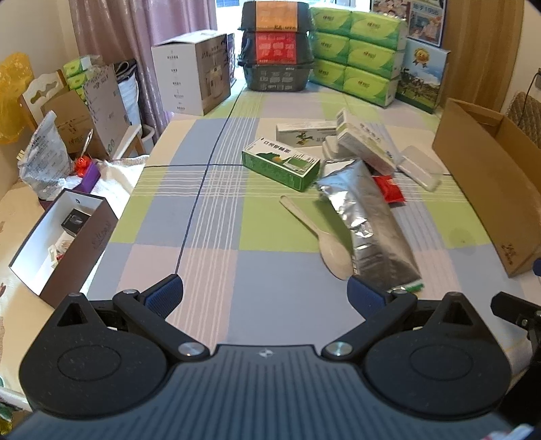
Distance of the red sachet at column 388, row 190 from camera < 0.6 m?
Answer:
Yes.
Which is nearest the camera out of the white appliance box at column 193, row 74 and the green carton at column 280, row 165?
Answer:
The green carton.
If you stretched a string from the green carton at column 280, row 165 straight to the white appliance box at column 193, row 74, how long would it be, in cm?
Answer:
Roughly 31 cm.
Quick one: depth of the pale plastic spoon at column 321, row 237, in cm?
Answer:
Roughly 32 cm.
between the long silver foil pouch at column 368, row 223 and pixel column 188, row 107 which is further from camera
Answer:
Pixel column 188, row 107.
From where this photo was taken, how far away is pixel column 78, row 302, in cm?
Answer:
Roughly 7 cm.
